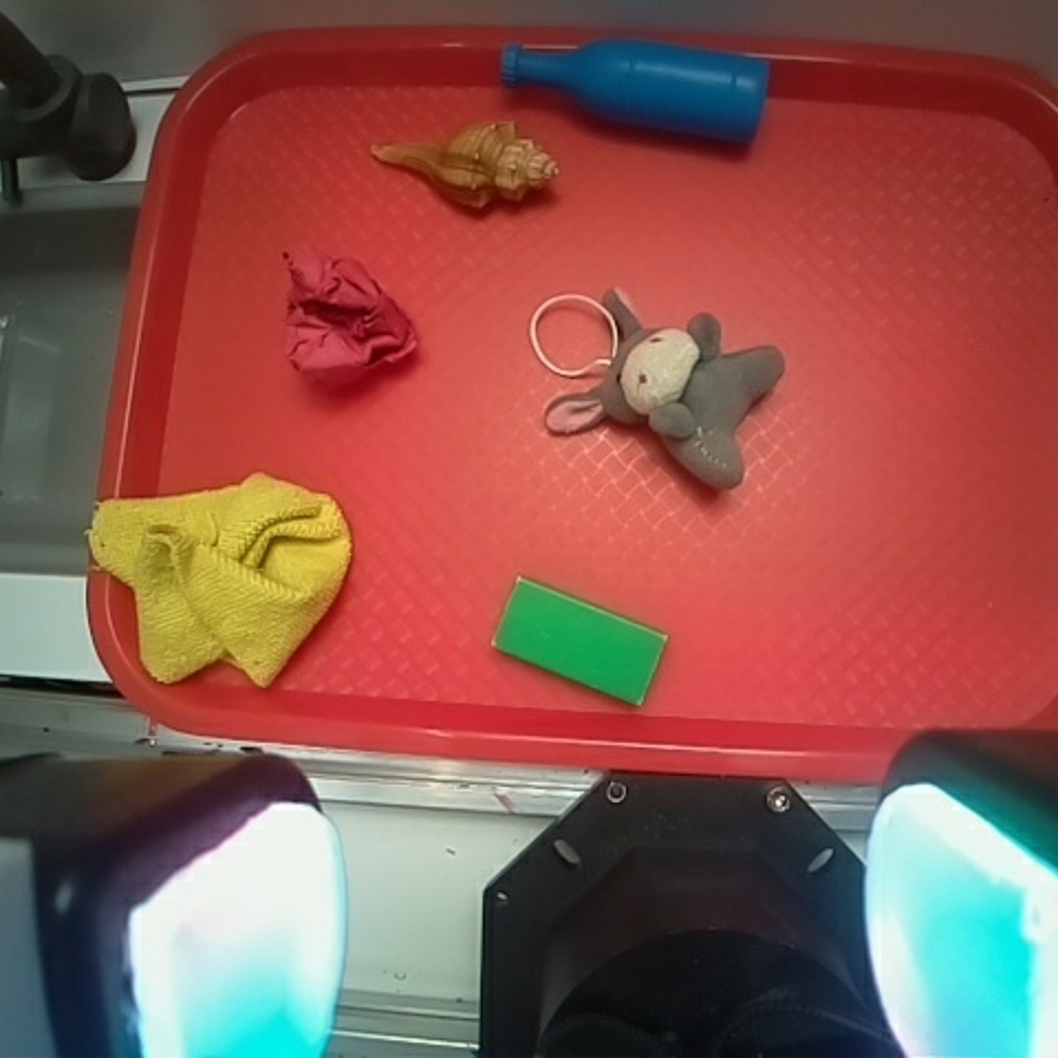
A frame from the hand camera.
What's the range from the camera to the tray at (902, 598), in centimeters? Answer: 28.9 cm
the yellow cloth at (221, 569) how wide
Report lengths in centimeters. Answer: 8.1 cm
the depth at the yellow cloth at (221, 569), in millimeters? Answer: 260 mm
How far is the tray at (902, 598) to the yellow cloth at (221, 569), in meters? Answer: 0.261 m
